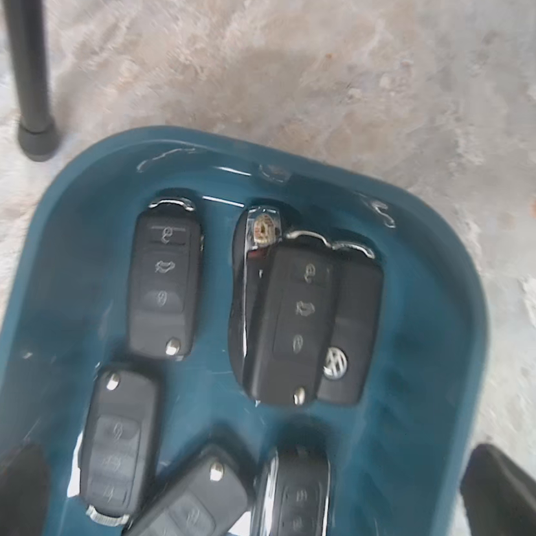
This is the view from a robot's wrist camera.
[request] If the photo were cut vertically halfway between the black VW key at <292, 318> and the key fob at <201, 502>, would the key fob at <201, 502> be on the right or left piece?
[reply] Left.
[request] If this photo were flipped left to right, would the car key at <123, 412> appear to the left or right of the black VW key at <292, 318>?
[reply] Right.
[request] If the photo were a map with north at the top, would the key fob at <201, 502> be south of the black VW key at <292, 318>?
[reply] Yes.
